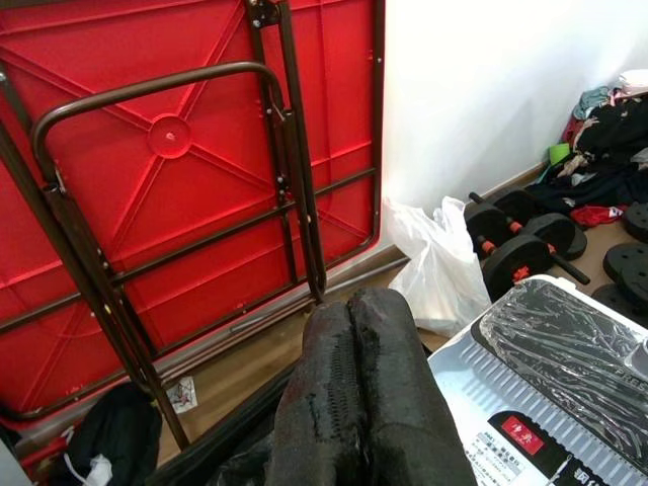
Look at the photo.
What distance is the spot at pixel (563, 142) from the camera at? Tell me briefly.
Looks like 61.6 inches.

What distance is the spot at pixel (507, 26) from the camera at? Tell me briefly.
Looks like 42.6 inches.

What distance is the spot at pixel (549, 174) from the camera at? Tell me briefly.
Looks like 59.6 inches.

